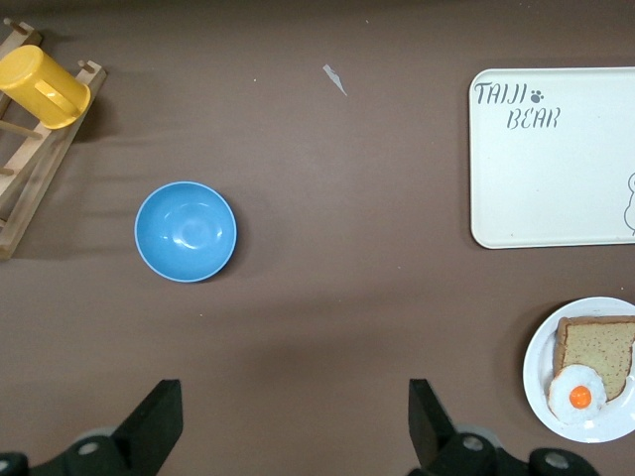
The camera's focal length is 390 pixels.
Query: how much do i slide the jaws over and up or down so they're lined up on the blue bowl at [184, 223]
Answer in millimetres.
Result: 184 mm to the left; 55 mm up
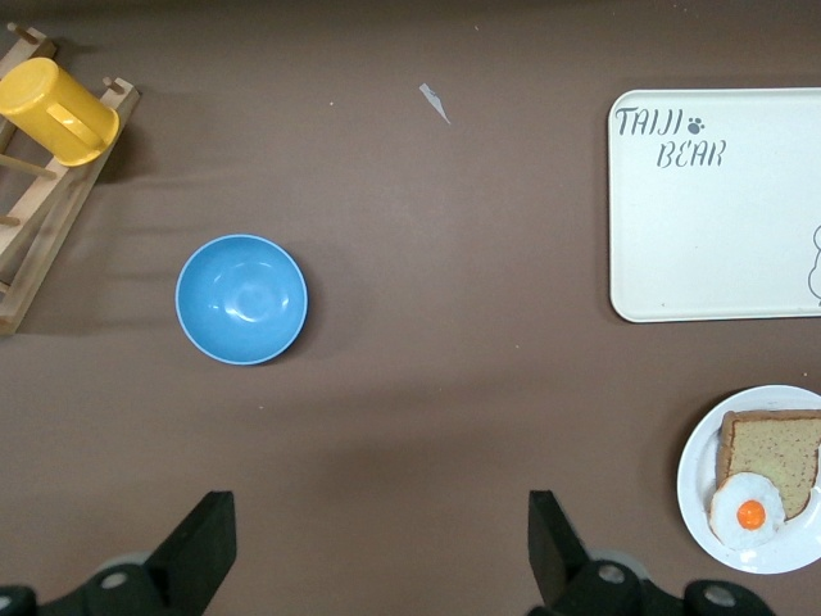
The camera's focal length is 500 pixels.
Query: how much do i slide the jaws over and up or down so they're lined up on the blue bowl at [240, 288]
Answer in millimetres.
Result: 181 mm to the left; 57 mm up
